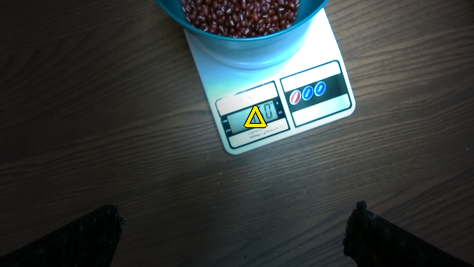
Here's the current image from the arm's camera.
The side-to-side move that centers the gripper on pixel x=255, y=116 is 2.0 cm to the right.
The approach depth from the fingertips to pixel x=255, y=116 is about 17.1 cm.
